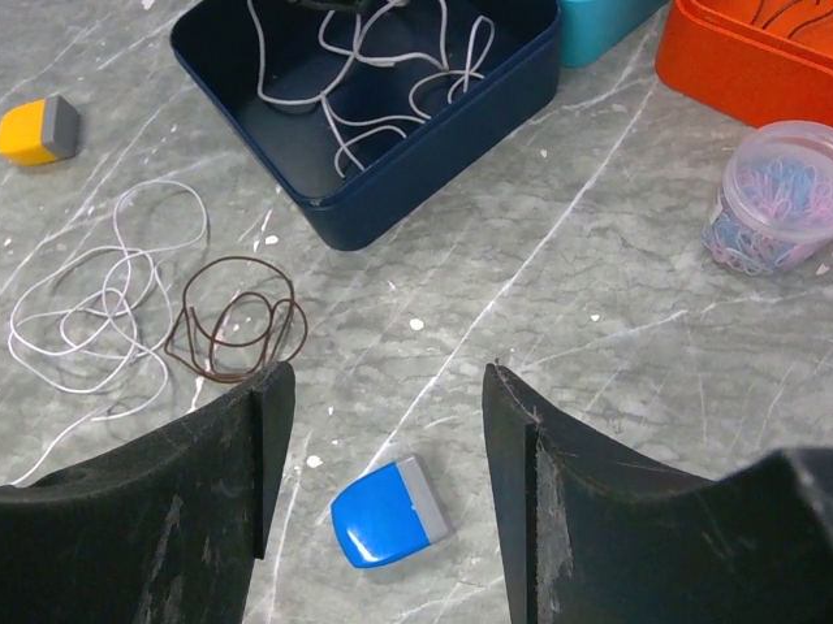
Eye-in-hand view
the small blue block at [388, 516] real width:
5.2 cm
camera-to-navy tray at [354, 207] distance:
30.5 cm
